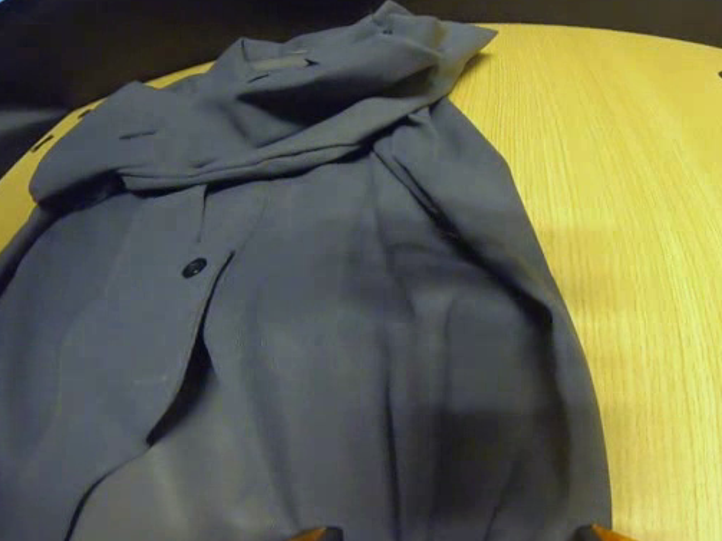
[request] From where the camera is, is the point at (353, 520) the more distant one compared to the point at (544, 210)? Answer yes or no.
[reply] No.
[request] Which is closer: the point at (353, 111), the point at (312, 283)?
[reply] The point at (312, 283).
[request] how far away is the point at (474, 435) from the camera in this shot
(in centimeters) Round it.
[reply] ~15 cm.
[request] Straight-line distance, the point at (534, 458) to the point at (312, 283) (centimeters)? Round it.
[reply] ~13 cm.
